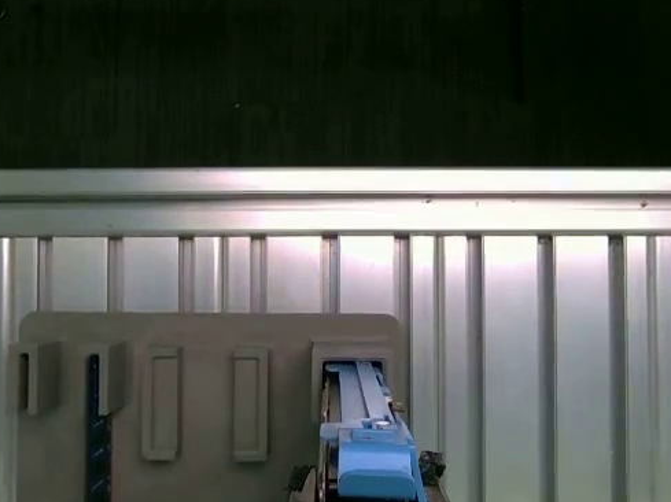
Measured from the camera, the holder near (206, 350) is 286 millimeters away.
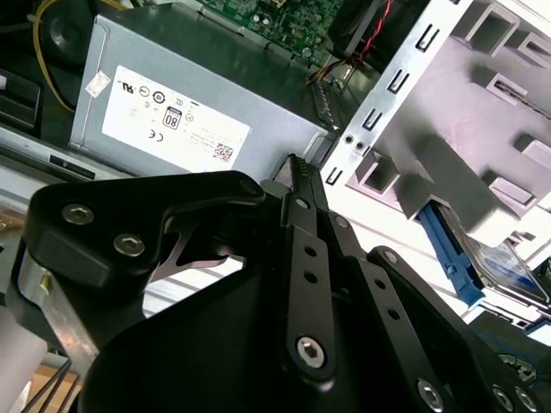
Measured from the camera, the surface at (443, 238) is 320 millimeters away.
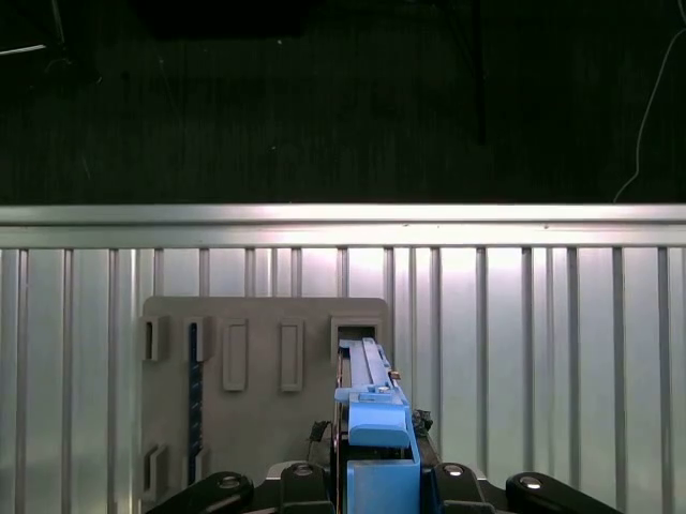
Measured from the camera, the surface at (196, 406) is 340 millimeters away.
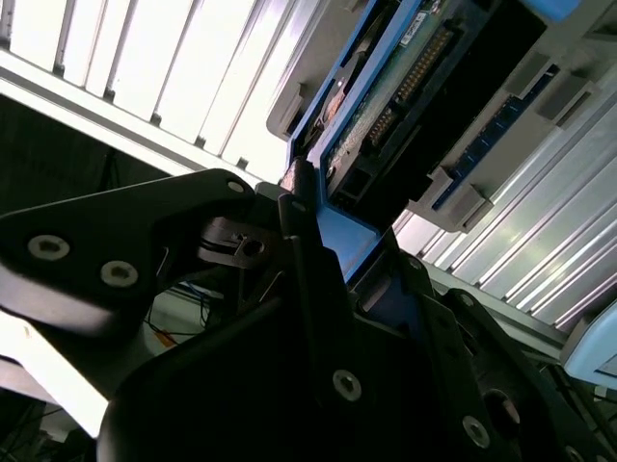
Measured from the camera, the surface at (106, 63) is 294 millimeters away.
